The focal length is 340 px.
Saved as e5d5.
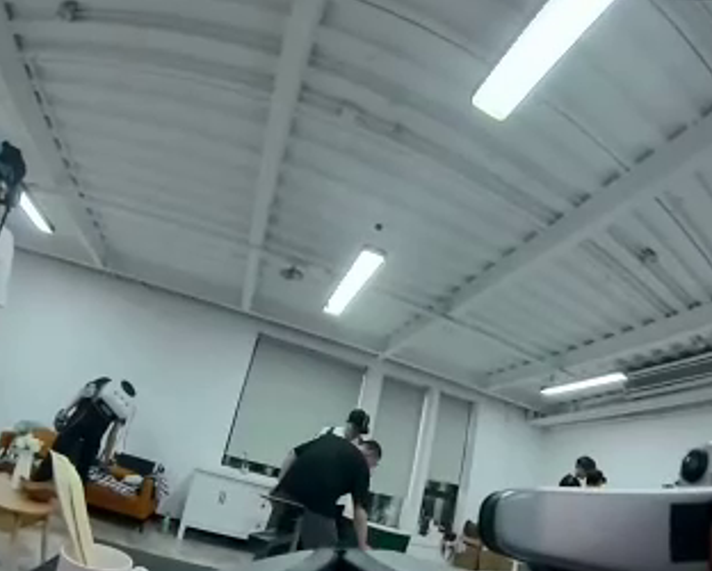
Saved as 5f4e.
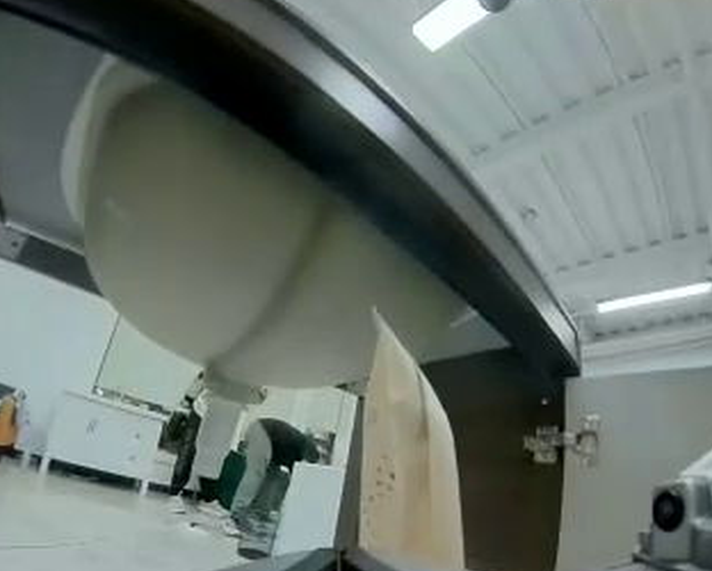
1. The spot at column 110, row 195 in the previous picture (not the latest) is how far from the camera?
283 cm
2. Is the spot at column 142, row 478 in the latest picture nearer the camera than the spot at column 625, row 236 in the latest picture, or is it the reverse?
the spot at column 142, row 478 in the latest picture
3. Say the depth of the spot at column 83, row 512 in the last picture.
130 cm
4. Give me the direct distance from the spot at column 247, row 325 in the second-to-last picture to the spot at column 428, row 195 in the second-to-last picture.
281 cm
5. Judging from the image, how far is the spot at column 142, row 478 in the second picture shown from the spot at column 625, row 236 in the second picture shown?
499 cm
